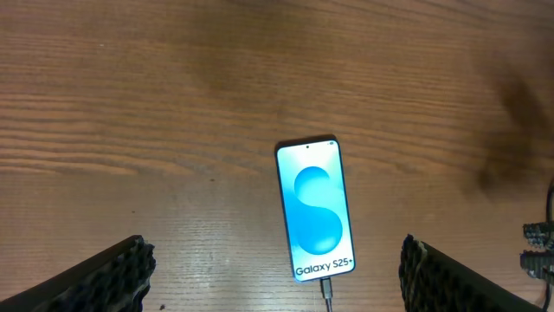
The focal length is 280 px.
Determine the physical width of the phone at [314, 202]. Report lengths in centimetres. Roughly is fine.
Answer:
7 centimetres
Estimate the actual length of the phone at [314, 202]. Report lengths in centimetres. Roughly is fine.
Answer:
16 centimetres
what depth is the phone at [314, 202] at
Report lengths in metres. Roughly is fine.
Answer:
0.32 metres
